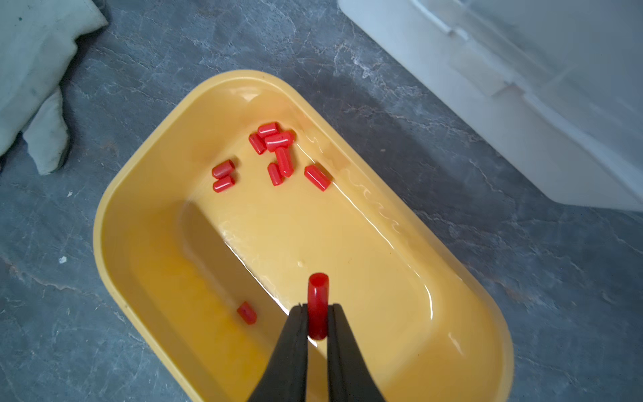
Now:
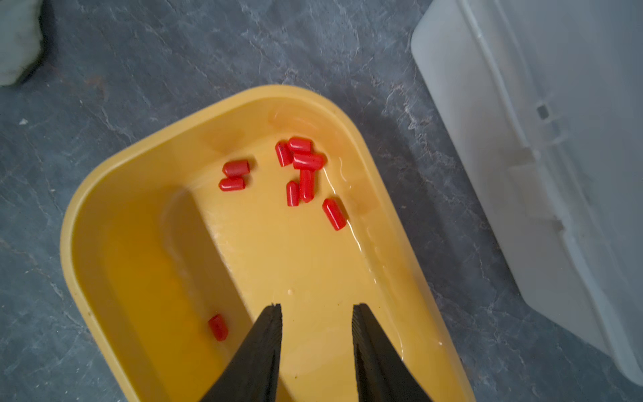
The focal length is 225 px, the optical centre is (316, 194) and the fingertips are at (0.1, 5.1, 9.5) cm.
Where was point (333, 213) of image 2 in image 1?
[315, 177]
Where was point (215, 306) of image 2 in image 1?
[239, 295]
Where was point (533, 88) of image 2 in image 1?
out of view
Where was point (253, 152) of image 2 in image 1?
[233, 151]
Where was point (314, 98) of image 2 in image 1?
[247, 73]
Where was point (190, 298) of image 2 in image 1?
[216, 292]
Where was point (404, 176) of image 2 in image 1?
[374, 121]
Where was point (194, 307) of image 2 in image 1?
[222, 300]
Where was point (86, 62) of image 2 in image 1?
[99, 133]
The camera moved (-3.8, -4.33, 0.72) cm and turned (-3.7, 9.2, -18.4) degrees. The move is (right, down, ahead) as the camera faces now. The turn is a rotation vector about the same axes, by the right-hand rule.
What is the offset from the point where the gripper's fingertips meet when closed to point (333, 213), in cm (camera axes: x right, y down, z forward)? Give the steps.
Match in image 1: (315, 177)
Lens distortion: small
With the camera's turn undone = (315, 177) rotated by (3.7, -9.2, 18.4) degrees = (287, 157)
Disparity in y = 157 − 213 = -56 px
Pixels from centre = 157 − 194 = -37 px
Depth = (focal length × move down − pixels from centre × move ahead) ÷ disparity = (225 × (-4.33) − (-37) × 0.72) ÷ (-56) = (-974.25 − (-26.64)) ÷ (-56) = -947.61 ÷ (-56) = 16.9 cm
Right of the camera = (x − centre x) × depth ÷ focal length = (333 − 316) × 16.9 ÷ 225 = 1.3 cm
Down from the camera = (y − centre y) × depth ÷ focal length = (213 − 194) × 16.9 ÷ 225 = 1.4 cm
Offset = (right, down, depth) − fingertips = (1.3, 1.4, 16.9) − (0.1, 5.1, 9.5) = (1.2, -3.7, 7.4) cm
Between the fingers? no
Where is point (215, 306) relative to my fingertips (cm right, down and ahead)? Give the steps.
Match in image 1: (239, 295)
Lens distortion: small
With the camera's turn undone = (239, 295) rotated by (3.7, -9.2, 18.4) degrees = (171, 249)
Disparity in y = 249 − 306 = -57 px
Pixels from centre = 249 − 194 = 55 px
Depth = (focal length × move down − pixels from centre × move ahead) ÷ disparity = (225 × (-4.33) − 55 × 0.72) ÷ (-57) = (-974.25 − 39.6) ÷ (-57) = -1013.85 ÷ (-57) = 17.8 cm
Right of the camera ≈ -8.0 cm
Down from the camera ≈ 8.2 cm
Offset = (right, down, depth) − fingertips = (-8.0, 8.2, 17.8) − (0.1, 5.1, 9.5) = (-8.1, 3.1, 8.3) cm
Between the fingers? no
